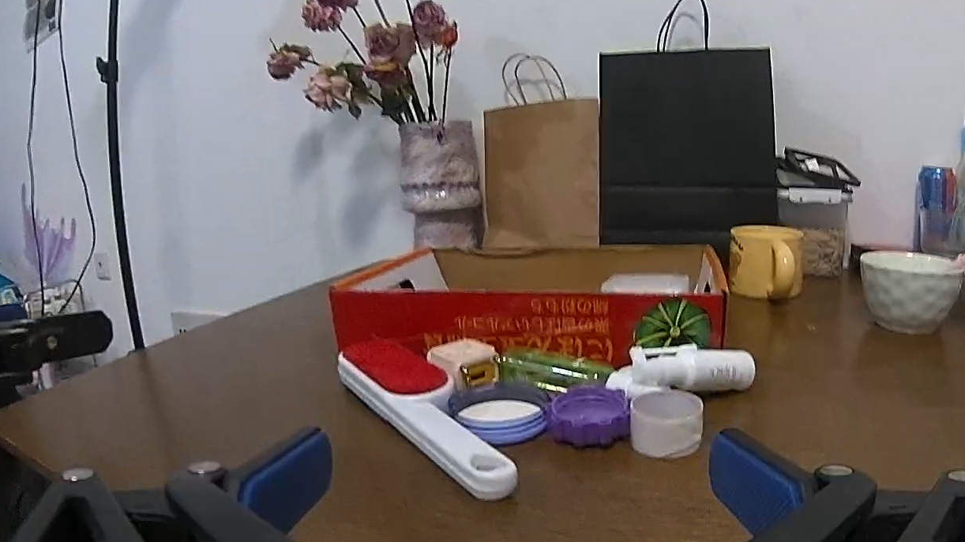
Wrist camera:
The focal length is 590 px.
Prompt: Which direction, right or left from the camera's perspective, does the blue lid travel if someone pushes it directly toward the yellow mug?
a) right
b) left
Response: a

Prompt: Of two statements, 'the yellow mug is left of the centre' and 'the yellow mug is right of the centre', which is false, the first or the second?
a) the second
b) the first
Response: b

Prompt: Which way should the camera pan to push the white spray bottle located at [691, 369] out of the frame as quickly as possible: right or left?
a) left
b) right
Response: a

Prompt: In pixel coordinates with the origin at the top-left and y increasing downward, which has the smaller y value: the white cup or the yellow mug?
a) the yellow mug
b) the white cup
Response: a

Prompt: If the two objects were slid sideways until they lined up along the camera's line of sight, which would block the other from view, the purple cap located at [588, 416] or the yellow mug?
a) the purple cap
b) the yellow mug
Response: a

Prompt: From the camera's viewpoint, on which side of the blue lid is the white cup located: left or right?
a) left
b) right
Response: b

